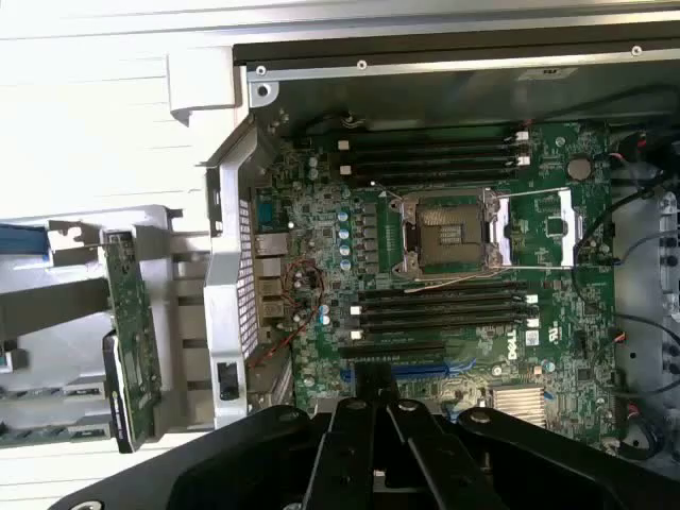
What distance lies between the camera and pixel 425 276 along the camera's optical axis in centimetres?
36.1

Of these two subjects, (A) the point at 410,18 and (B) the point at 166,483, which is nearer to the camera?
(B) the point at 166,483

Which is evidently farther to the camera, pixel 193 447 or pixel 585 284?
pixel 585 284

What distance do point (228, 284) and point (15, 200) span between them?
0.980 feet

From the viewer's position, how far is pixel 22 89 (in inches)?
14.69

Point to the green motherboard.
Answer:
[446, 234]

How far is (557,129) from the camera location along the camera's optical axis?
1.180 ft

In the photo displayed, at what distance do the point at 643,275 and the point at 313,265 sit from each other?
0.296 meters

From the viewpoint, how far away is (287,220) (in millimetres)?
360

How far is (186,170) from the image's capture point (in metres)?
0.377

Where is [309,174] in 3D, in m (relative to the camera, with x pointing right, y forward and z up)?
(-0.025, 0.355, 0.072)

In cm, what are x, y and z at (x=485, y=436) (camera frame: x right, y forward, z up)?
(3.4, 9.7, -4.1)

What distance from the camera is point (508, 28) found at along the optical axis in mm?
367

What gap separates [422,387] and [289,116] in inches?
9.82

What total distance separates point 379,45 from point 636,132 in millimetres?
267

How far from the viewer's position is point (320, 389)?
0.367 m

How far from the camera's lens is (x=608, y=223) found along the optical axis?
1.178 ft

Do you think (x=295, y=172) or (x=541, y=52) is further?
(x=295, y=172)
